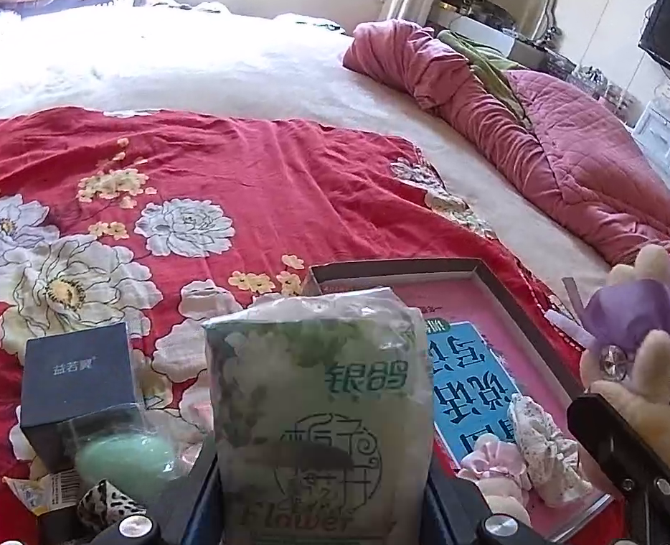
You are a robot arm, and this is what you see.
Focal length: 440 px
Seen from the camera, the point at (442, 502) lies at a depth of eight centimetres.
The point at (239, 156) and the point at (66, 171) are twenty-four centimetres apart.
The distance from the camera to the point at (471, 179) is eighty centimetres.
The additional distance from the camera to the point at (239, 156), beyond the point at (508, 454), is thirty centimetres.
